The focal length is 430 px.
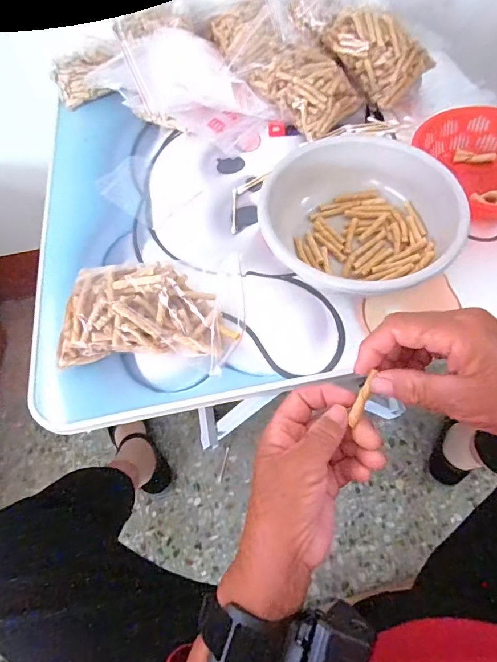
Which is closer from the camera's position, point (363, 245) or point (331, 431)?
point (331, 431)

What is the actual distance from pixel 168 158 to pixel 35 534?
0.50 m

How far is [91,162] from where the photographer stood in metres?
0.58

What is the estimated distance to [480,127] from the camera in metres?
0.50

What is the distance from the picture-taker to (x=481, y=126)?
1.639 feet

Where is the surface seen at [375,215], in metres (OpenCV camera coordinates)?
(0.139, -0.127, 0.468)

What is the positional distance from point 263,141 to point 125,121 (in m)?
0.21

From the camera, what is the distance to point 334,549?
0.78 meters

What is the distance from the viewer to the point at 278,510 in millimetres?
256

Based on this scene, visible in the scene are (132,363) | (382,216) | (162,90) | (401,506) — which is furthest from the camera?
(401,506)

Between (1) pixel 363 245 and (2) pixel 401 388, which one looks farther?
(1) pixel 363 245

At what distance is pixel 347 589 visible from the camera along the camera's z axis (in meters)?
0.75

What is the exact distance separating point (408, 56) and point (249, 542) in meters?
0.58

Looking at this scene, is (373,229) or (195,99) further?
(195,99)

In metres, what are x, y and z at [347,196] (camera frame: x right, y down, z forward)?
(0.113, -0.154, 0.488)

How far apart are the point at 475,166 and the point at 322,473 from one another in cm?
44.2

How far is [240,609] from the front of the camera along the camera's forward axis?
0.814ft

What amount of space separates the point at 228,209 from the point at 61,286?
208 millimetres

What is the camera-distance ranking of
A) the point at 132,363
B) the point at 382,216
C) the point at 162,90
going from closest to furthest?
the point at 132,363 → the point at 382,216 → the point at 162,90

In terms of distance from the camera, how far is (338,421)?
293 mm

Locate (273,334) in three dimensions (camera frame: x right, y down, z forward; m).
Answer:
(0.025, 0.003, 0.422)

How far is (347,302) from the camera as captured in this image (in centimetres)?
43.2

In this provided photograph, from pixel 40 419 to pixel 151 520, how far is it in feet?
1.68
